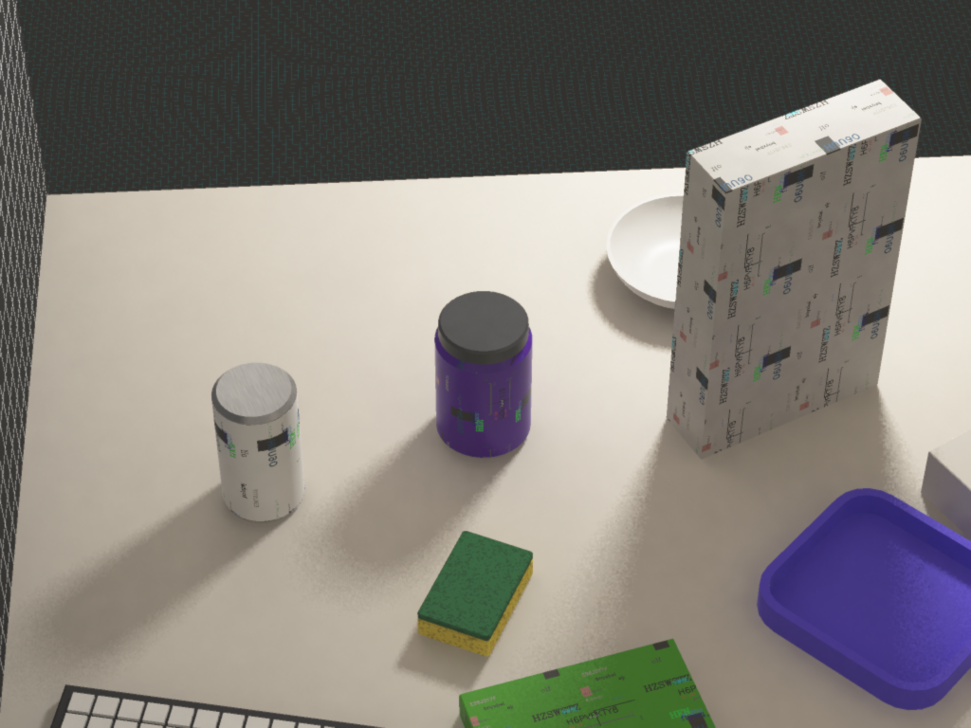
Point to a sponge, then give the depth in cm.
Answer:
(475, 593), 187.7 cm

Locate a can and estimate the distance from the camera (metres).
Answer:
(258,441), 1.889 metres

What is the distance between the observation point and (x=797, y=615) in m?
1.892

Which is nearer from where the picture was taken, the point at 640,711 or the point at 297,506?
the point at 640,711

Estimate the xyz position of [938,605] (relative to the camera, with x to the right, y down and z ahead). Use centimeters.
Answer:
(34.9, 18.6, 189.9)

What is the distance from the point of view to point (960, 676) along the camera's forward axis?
184.9cm

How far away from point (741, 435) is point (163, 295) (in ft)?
1.706

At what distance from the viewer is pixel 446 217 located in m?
2.214

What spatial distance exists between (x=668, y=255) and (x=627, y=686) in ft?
1.611

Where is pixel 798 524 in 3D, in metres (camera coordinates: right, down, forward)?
(0.250, 0.128, 1.960)

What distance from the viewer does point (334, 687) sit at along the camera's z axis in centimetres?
184.7

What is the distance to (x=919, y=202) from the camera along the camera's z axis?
2.228 meters

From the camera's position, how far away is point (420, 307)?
6.998 ft

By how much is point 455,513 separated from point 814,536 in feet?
0.934

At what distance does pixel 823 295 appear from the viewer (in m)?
1.945

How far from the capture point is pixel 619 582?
191.9cm

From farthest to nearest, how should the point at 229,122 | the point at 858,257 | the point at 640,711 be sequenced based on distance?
the point at 229,122, the point at 858,257, the point at 640,711

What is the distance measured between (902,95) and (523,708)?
6.699ft

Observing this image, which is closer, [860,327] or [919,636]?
[919,636]
